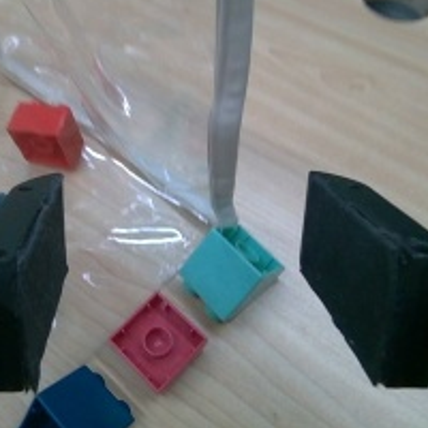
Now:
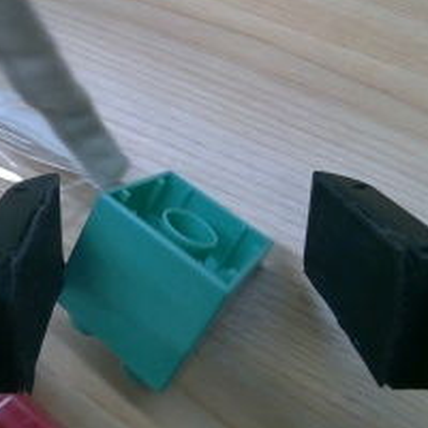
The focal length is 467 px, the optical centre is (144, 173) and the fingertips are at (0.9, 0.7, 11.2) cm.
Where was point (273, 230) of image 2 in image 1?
[289, 264]
